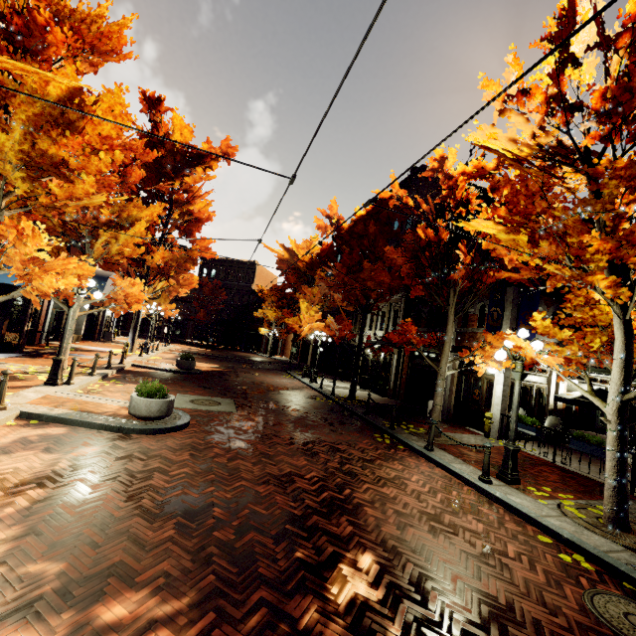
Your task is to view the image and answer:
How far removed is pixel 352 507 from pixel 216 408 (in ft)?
21.3

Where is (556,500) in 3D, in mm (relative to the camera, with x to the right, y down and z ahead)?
(5148, 3945, 6879)

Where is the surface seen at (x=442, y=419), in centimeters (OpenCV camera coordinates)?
(582, 476, 1485)

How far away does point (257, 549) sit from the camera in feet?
13.1

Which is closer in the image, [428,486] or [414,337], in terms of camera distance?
[428,486]

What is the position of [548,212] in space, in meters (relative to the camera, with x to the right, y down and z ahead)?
(4.17, -1.92, 5.77)

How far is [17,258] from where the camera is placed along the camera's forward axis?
628 cm

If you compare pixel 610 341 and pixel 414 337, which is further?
pixel 414 337

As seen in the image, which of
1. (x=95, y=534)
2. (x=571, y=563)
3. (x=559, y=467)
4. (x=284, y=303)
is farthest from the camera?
(x=284, y=303)

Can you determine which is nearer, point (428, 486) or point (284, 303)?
point (428, 486)

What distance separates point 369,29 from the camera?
7.99ft

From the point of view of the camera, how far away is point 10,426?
6.51 meters

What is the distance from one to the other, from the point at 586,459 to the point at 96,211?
19527 millimetres

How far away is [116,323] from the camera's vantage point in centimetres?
4875

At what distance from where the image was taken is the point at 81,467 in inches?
210

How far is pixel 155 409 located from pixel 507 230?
9072 millimetres

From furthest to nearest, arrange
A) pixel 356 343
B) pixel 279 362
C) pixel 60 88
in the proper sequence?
pixel 279 362 → pixel 356 343 → pixel 60 88

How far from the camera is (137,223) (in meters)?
12.2

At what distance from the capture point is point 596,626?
360 centimetres

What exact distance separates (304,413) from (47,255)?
9.09m

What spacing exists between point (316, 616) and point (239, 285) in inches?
2024

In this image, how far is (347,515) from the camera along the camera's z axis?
5156 mm

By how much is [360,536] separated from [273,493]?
1.63m
